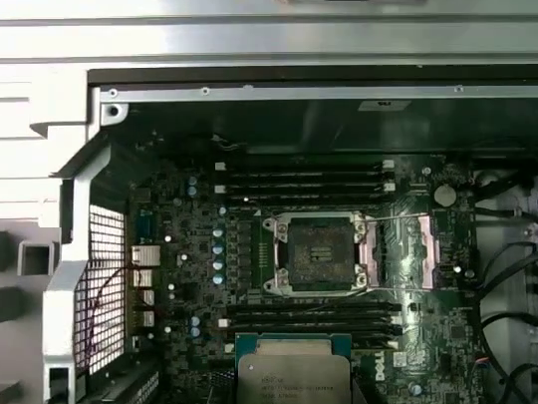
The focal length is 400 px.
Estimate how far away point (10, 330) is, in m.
0.364
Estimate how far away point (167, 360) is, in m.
0.348
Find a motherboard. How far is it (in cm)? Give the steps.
Position in the image: (356, 244)
Opposite edges: (131, 278), (468, 294)
Size in the image = √((468 − 131)² + (294 − 278)²) = 337 px
Physical size ≈ 29.5 cm
Depth = focal length × physical size / size in the image = 400 × 29.5 / 337 = 35.0 cm
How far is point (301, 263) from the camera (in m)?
0.351
